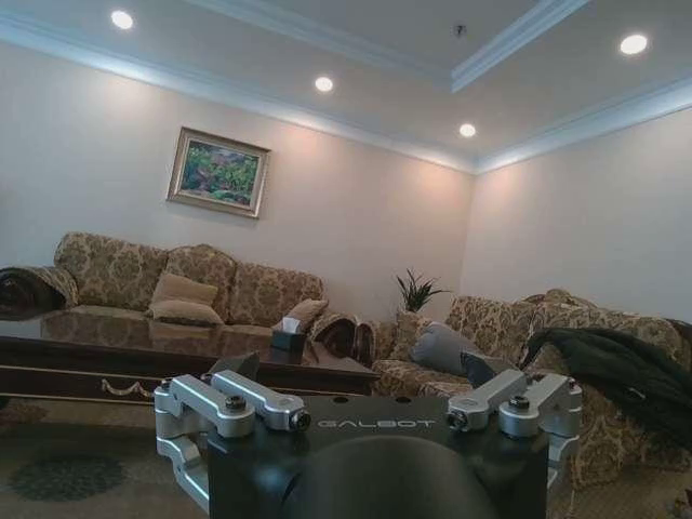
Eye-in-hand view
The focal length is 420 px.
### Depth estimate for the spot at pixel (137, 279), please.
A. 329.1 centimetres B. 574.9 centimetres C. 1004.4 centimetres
A. 329.1 centimetres

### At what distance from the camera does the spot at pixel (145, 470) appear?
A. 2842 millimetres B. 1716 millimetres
B. 1716 millimetres

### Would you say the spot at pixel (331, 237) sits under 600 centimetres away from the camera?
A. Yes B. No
A. Yes

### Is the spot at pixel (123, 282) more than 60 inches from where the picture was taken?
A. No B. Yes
B. Yes

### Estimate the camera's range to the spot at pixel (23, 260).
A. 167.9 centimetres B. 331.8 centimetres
B. 331.8 centimetres

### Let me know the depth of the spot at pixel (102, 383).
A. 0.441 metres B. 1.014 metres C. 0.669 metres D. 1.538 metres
D. 1.538 metres

